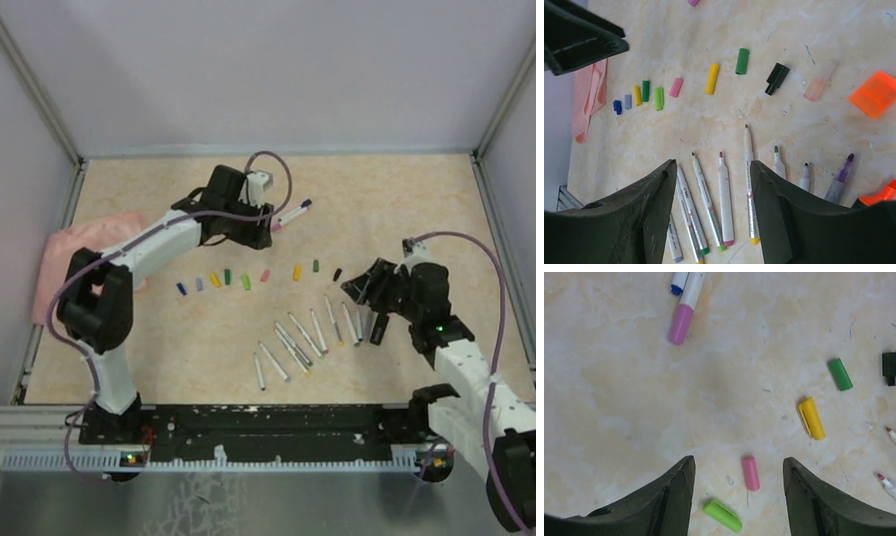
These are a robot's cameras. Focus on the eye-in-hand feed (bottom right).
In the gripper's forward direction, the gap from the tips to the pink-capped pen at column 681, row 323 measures 11.8 cm.
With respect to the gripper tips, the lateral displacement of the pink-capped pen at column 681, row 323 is 4.8 cm to the left.
